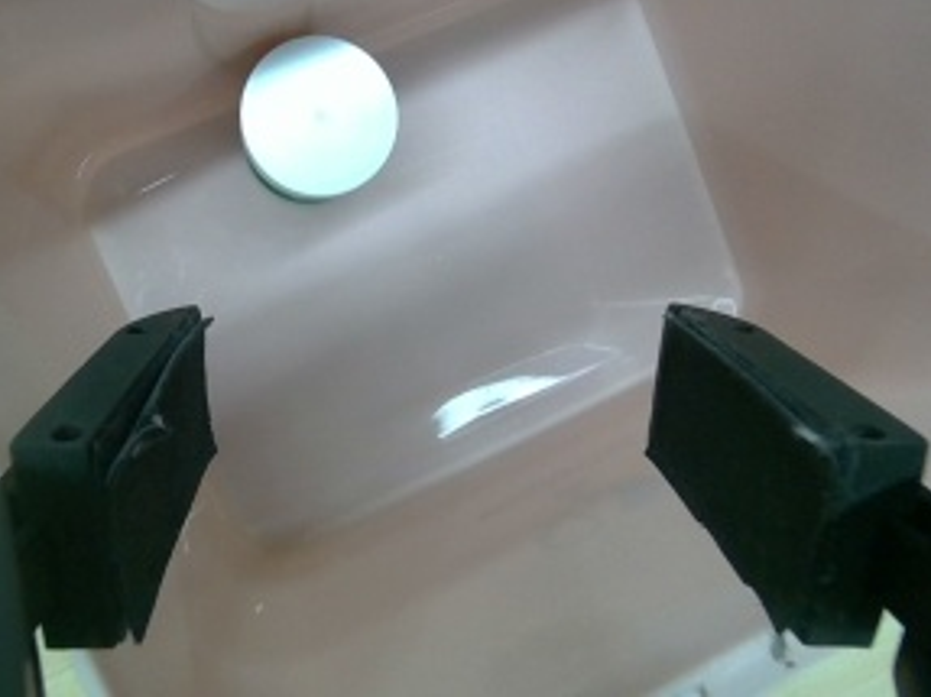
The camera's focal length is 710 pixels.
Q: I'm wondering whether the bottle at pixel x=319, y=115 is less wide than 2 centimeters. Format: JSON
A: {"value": false}
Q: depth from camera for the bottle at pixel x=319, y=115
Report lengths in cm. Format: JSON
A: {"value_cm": 17.7}
